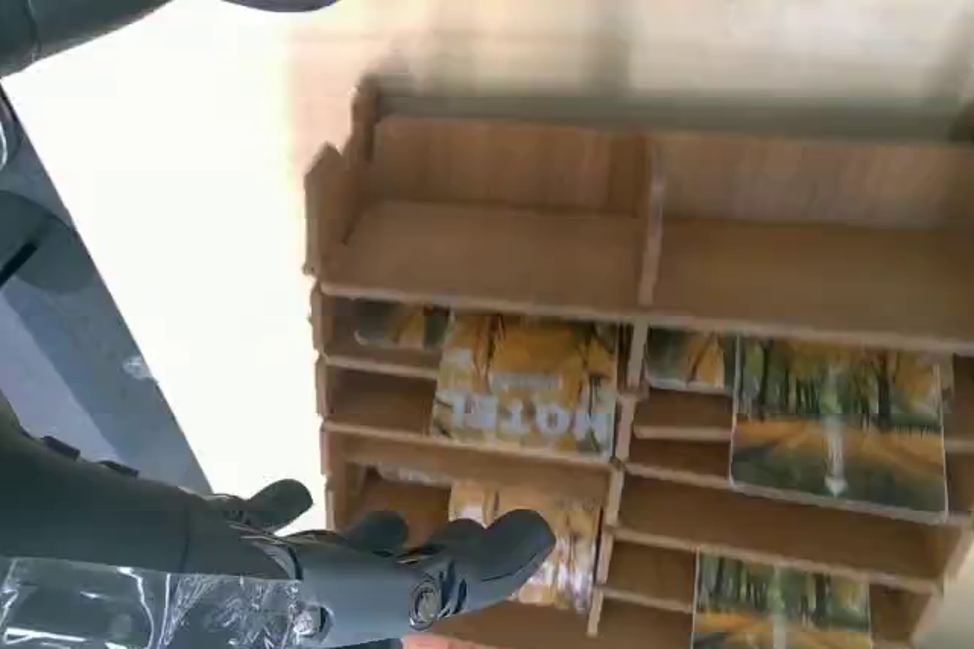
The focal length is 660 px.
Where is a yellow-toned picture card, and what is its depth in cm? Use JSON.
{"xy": [528, 386], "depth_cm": 20.3}
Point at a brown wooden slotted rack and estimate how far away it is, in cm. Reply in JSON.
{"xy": [816, 175], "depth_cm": 20.1}
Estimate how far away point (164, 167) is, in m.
0.282
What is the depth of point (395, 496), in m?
0.264
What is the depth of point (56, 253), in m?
1.416
